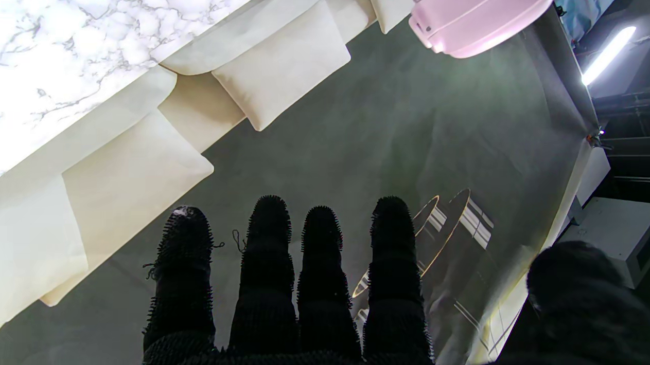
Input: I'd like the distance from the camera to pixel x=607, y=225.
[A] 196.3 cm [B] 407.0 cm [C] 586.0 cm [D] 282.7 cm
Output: A
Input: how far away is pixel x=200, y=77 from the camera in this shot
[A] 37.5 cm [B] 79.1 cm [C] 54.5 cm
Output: C
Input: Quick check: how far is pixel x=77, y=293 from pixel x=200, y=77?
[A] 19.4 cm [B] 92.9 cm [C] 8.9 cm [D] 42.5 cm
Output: D
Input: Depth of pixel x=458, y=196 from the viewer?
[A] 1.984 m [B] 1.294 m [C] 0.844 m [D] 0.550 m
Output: C
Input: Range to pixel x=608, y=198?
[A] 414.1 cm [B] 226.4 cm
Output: B
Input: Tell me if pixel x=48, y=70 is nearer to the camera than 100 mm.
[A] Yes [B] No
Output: B
